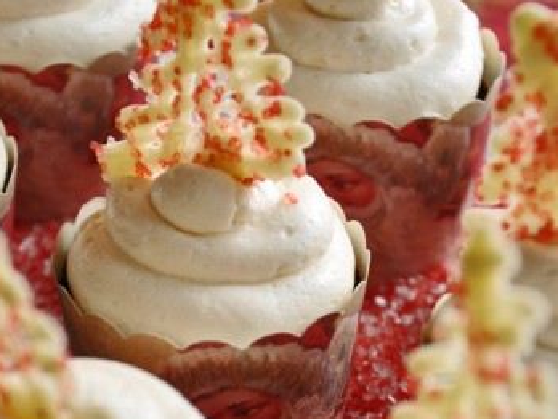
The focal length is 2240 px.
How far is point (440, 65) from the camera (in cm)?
56.7
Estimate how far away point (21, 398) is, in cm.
42.9
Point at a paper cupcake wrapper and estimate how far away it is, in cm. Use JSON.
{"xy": [249, 381], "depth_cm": 50.6}
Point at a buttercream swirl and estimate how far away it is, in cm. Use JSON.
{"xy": [212, 265], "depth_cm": 49.9}
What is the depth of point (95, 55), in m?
0.601
